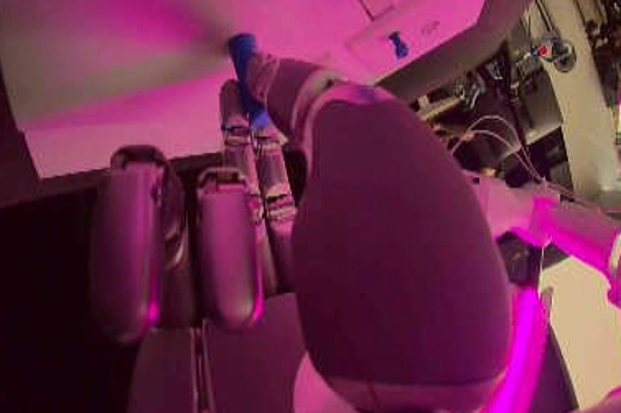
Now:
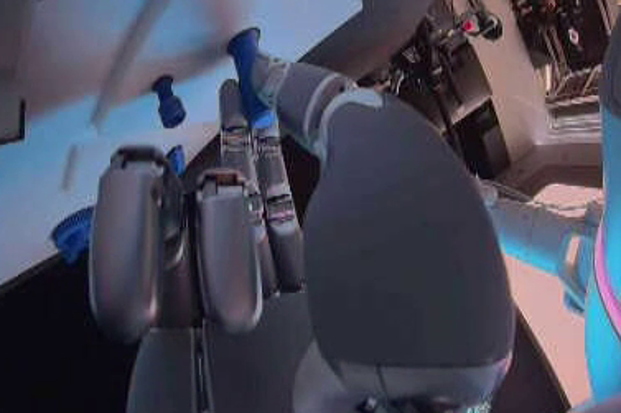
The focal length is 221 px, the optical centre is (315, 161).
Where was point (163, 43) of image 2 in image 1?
[410, 13]
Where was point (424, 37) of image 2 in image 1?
[506, 53]
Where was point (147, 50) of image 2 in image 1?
[404, 13]
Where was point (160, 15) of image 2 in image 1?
[419, 0]
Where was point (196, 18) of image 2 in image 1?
[425, 8]
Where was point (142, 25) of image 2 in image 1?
[411, 1]
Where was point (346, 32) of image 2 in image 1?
[461, 38]
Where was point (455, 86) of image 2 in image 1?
[528, 109]
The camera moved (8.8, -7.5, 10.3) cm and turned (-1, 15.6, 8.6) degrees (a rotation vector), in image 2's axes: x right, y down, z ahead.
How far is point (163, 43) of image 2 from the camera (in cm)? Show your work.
In image 1: (410, 13)
Lens distortion: too large to triangulate
Estimated depth ≈ 8.0 cm
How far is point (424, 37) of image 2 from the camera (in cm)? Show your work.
In image 1: (506, 53)
Lens distortion: too large to triangulate
Estimated depth ≈ 51.8 cm
